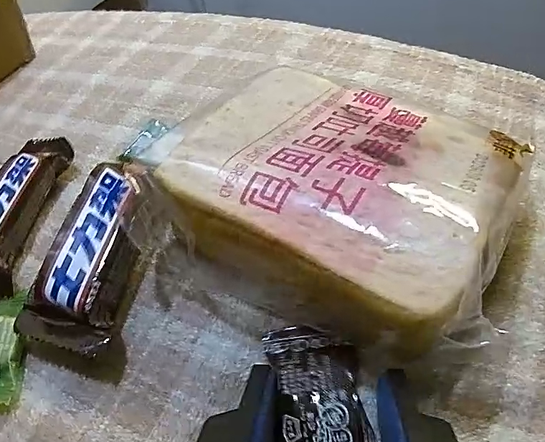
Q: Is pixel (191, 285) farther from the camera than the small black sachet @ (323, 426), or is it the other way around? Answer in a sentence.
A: Pixel (191, 285) is the farther one.
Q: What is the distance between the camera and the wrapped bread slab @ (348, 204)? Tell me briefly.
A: About 120 mm from the camera.
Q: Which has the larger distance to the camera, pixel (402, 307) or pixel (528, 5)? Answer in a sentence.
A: The more distant is pixel (528, 5).
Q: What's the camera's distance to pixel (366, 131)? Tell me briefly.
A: Looks like 139 mm.
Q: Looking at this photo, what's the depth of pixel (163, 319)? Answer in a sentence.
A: I'd estimate 140 mm.
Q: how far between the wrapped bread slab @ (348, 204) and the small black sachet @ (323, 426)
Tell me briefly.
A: Roughly 60 mm in a straight line.
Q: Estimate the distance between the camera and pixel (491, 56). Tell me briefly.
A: Looks like 582 mm.
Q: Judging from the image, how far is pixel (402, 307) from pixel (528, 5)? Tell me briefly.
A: Around 607 mm, point to point.
